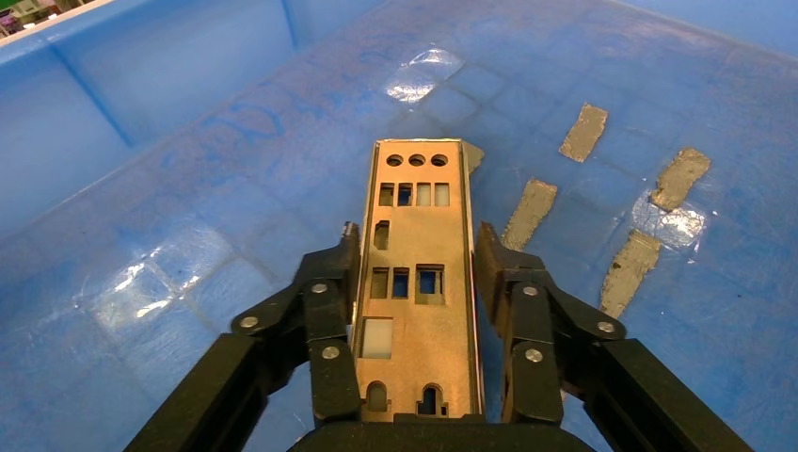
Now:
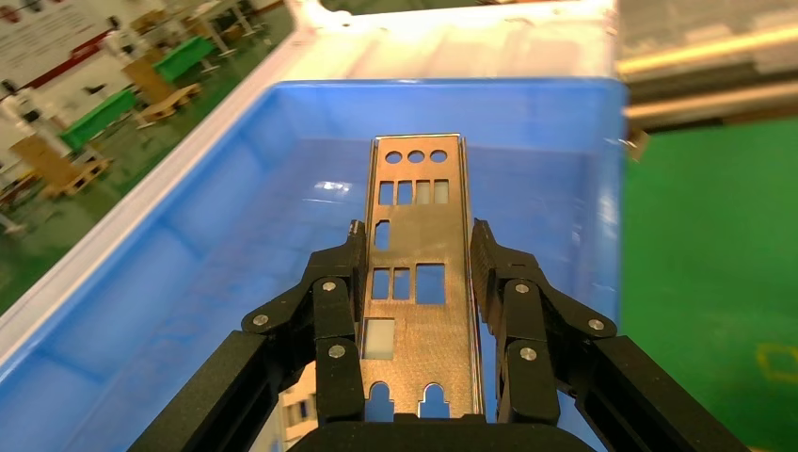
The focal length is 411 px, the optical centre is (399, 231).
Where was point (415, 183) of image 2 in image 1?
moved
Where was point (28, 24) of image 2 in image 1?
out of view
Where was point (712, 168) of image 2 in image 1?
out of view
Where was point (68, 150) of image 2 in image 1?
out of view
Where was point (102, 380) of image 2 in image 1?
[125, 138]
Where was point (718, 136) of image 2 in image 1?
out of view
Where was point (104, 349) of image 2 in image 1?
[140, 99]
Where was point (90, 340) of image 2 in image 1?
[125, 75]
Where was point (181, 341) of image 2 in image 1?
[238, 131]
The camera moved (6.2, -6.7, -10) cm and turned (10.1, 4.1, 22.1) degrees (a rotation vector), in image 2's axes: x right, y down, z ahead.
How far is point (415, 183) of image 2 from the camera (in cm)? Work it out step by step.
Same point in image 1: it moved, so can't triangulate
Depth by eye ≈ 18.4 cm
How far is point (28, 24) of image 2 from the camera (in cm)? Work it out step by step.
Same point in image 1: out of view, so can't triangulate
Depth by eye ≈ 302.8 cm
